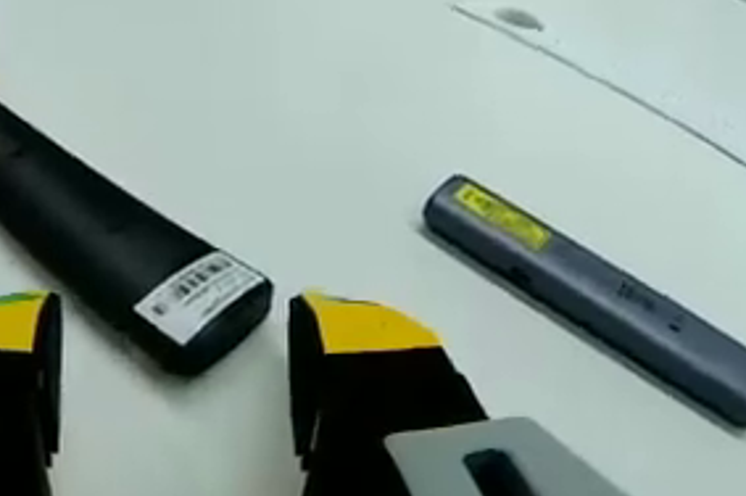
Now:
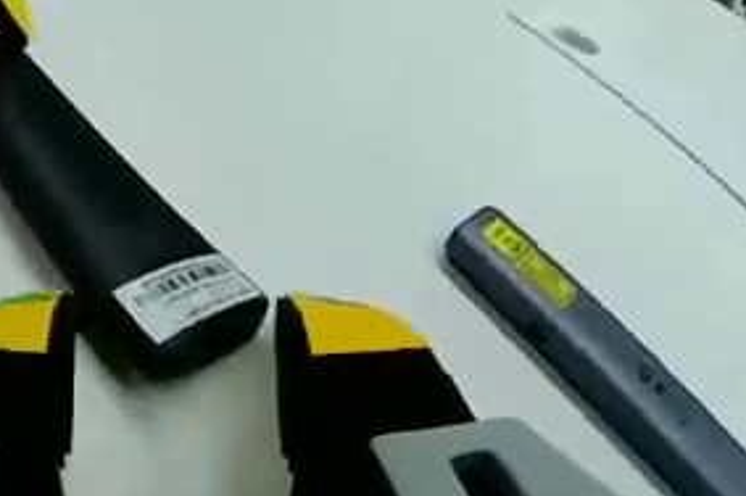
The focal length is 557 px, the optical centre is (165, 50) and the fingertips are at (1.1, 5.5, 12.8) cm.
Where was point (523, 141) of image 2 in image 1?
[478, 115]
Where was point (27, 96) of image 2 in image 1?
[15, 138]
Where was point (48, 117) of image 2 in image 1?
[41, 154]
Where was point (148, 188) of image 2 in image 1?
[133, 200]
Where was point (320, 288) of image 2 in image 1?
[325, 286]
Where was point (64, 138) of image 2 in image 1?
[59, 170]
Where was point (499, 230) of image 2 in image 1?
[469, 193]
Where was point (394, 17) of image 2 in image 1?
[338, 22]
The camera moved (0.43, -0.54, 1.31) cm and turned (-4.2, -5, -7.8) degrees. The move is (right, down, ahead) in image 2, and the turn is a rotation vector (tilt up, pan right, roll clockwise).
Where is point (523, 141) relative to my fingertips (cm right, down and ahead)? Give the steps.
In image 1: (478, 115)
Lens distortion: large, but it mostly cancels out here
With the camera's turn undone = (478, 115) rotated by (4.2, 5, 7.8) degrees = (532, 123)
Disparity in y = 123 - 141 = -18 px
Pixels from centre = 123 - 50 = 73 px
Depth = (focal length × move down - pixels from centre × move ahead) / disparity = (557 × (-0.54) - 73 × 1.31) / (-18) = (-300.78 - 95.63) / (-18) = -396.41 / (-18) = 22.0 cm
Right of the camera ≈ 16.7 cm
Down from the camera ≈ 4.3 cm
Offset = (right, down, depth) - fingertips = (16.7, 4.3, 22.0) - (1.1, 5.5, 12.8) = (15.6, -1.2, 9.2) cm
Would closing now pinch that exact spot? no
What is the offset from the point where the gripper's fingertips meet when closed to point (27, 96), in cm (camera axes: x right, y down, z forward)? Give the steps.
In image 1: (15, 138)
Lens distortion: too large to triangulate
Depth ≈ 17.9 cm
Right of the camera = (x - centre x) × depth / focal length = (27 - 165) × 17.9 / 557 = -4.4 cm
Down from the camera = (y - centre y) × depth / focal length = (96 - 50) × 17.9 / 557 = 1.5 cm
Offset = (right, down, depth) - fingertips = (-4.4, 1.5, 17.9) - (1.1, 5.5, 12.8) = (-5.5, -4.0, 5.1) cm
Would closing now pinch that exact spot? no
